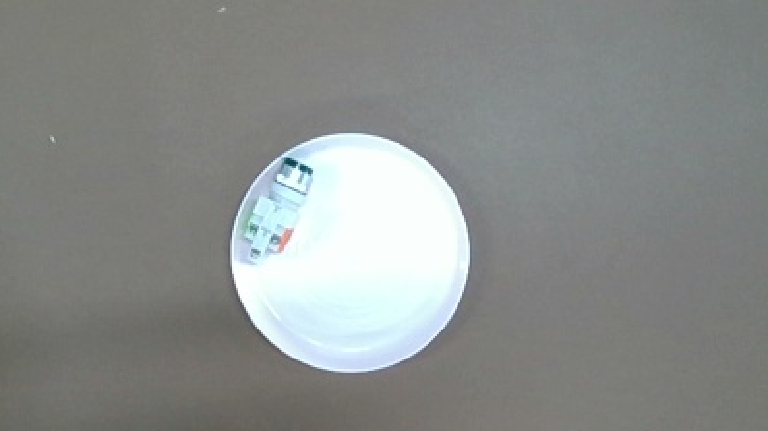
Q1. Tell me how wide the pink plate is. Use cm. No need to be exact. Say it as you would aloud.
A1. Eighteen centimetres.

